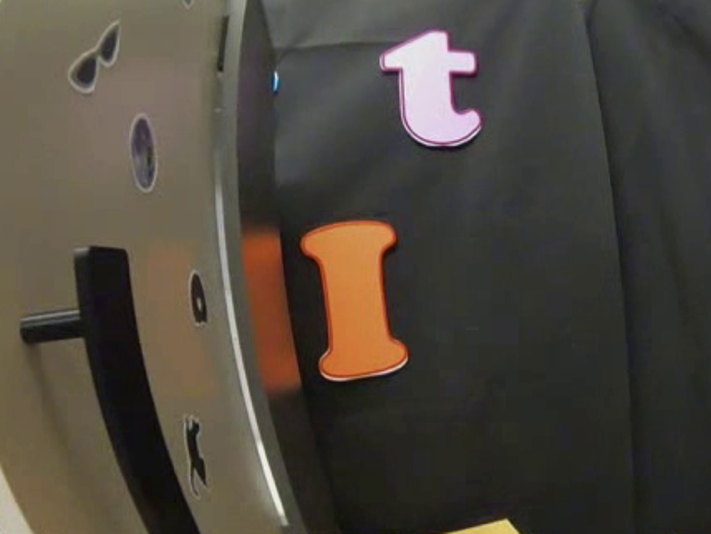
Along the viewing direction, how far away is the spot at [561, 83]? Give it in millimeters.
The spot at [561, 83] sits about 1160 mm away.
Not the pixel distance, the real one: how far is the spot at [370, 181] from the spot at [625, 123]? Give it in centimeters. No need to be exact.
My estimate is 64 cm.
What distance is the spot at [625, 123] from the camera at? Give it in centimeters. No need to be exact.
Its depth is about 112 cm.
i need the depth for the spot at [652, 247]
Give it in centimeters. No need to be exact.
I'd say 106 cm.
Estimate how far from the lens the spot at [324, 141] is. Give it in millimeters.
Roughly 1117 mm from the viewpoint.
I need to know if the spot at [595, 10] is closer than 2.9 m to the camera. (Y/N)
Y.
